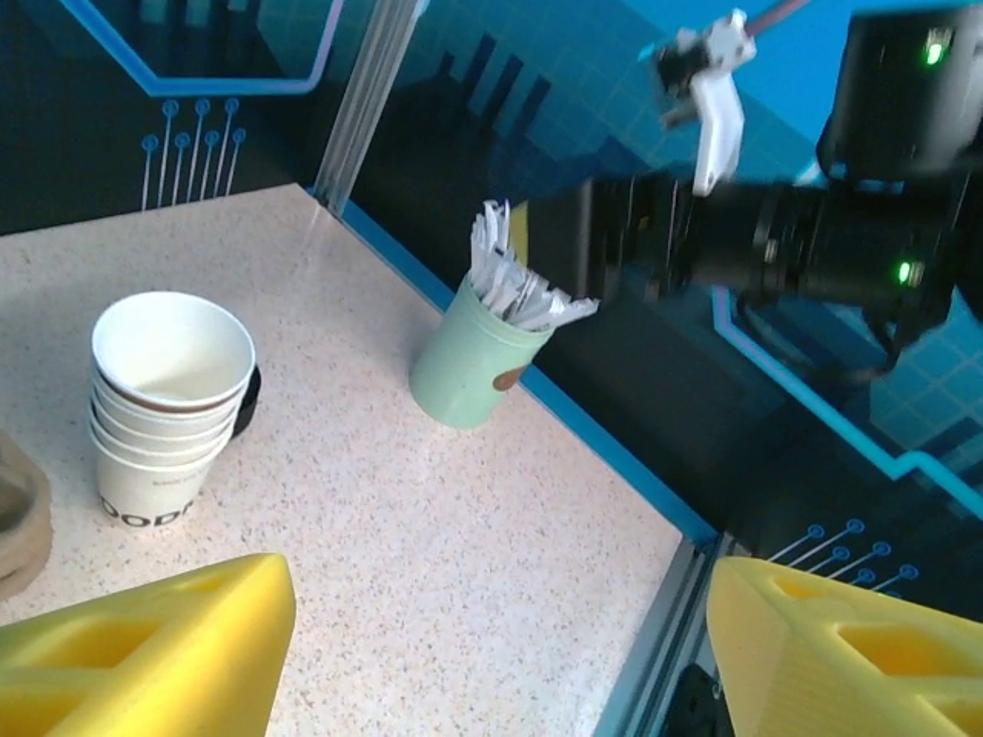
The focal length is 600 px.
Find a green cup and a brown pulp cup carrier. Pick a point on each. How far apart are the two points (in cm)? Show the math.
Green cup: at (476, 356), depth: about 60.4 cm
Brown pulp cup carrier: at (25, 490), depth: about 34.3 cm
Difference in the image plane: about 26.8 cm
Depth difference = 60.4 - 34.3 = 26.1 cm
Distance = sqrt(difference in the image plane^2 + depth difference^2) = sqrt(26.8^2 + 26.1^2) = 37.4 cm
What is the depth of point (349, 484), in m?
0.558
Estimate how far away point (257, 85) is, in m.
0.670
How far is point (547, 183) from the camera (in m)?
0.726
